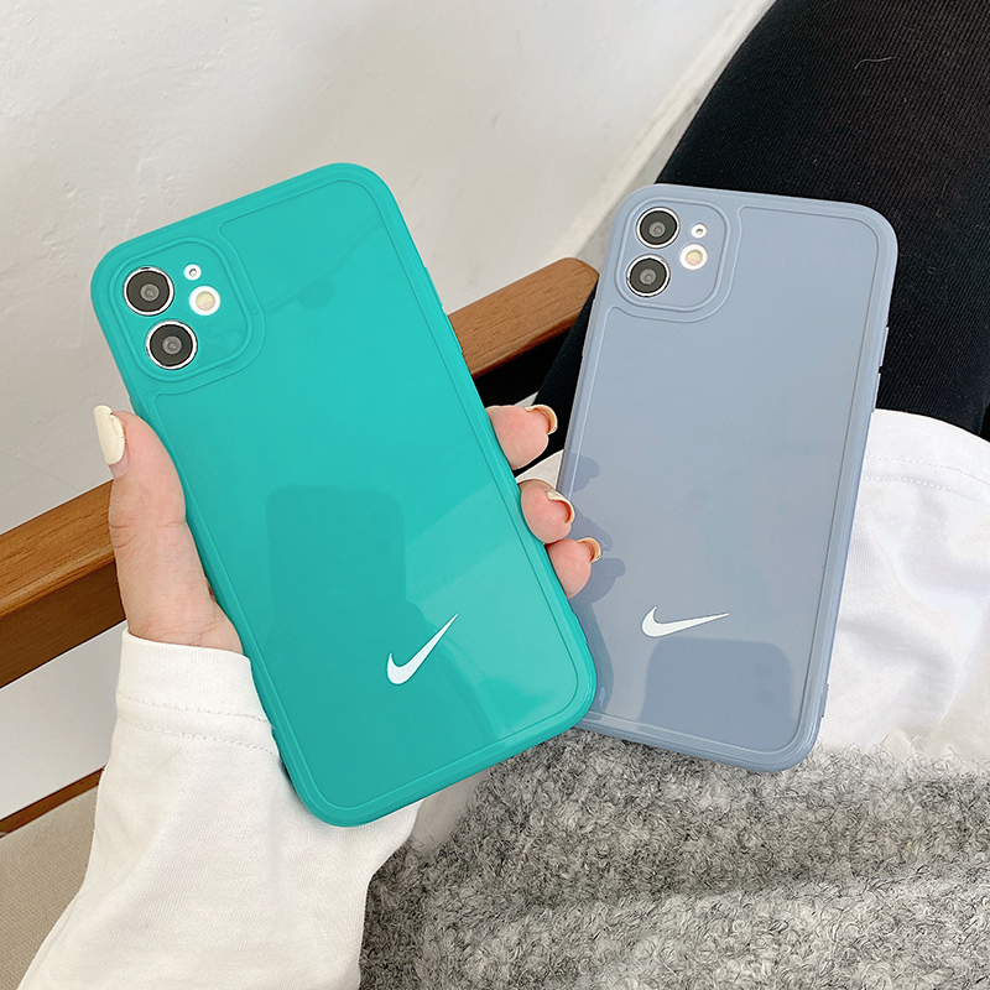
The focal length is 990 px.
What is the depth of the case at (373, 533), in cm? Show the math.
Edges: (224, 205), (465, 779)
Real size ≈ 15.6 cm
Size in pixels = √((465 - 224)² + (779 - 205)²) = 623 px
Depth = focal length · real size / size in pixels = 990 · 15.6 / 623 = 24.8 cm
